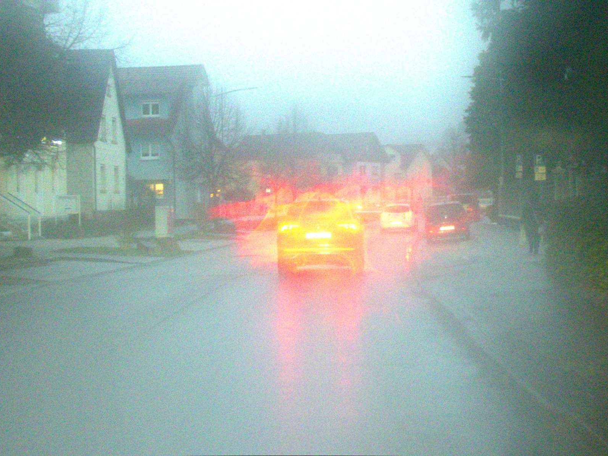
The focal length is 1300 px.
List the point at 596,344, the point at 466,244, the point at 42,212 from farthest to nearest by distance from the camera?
the point at 42,212
the point at 466,244
the point at 596,344

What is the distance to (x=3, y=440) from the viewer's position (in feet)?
26.8

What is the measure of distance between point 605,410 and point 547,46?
939 centimetres

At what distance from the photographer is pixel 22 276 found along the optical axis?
1087 inches

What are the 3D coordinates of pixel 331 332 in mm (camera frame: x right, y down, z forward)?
(557, 2115, 26501)

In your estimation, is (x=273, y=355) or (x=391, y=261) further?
(x=391, y=261)

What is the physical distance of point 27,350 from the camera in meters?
13.1

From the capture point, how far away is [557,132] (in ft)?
61.4

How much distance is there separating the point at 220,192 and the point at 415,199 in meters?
11.7

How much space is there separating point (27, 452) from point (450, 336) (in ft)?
25.4

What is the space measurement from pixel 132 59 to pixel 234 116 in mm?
37083

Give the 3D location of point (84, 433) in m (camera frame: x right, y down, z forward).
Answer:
(-1.44, 1.34, 8.53)

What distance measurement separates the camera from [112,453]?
25.4 ft

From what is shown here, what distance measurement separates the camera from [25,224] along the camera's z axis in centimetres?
5363

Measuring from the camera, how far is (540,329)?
1458cm

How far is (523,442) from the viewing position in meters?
8.29

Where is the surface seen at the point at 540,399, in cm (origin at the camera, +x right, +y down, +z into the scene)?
(179, 130, 992)

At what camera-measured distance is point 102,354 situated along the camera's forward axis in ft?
42.6

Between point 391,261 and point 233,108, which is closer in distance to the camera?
point 391,261

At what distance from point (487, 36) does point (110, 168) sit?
51.9m

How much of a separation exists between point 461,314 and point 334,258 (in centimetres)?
1001

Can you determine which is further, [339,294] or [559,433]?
[339,294]

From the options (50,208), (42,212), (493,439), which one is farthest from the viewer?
(50,208)
